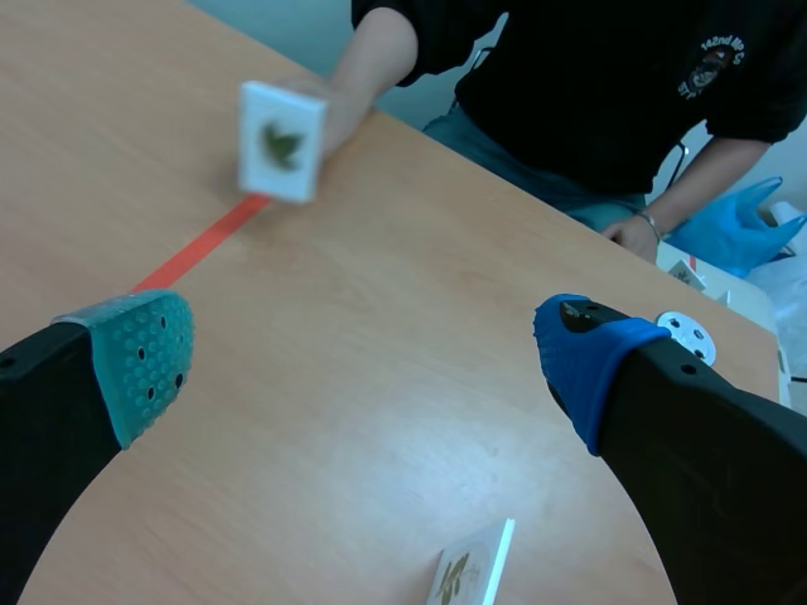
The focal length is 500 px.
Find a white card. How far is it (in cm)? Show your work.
Pixel: (281, 120)
Edges: (272, 195), (284, 89)
Apparent span = √((284 - 272)² + (195 - 89)²) = 107 px
Actual span ≈ 9.3 cm
Depth = focal length × actual span / apparent span = 500 × 9.3 / 107 = 43.5 cm
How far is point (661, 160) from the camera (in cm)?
83.8
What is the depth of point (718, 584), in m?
0.067
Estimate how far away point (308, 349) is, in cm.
42.2
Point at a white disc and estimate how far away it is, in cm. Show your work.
Pixel: (690, 334)
Edges: (663, 313), (715, 354)
Apparent span = √((715 - 663)² + (354 - 313)²) = 66 px
Actual span ≈ 7.7 cm
Depth = focal length × actual span / apparent span = 500 × 7.7 / 66 = 58.3 cm
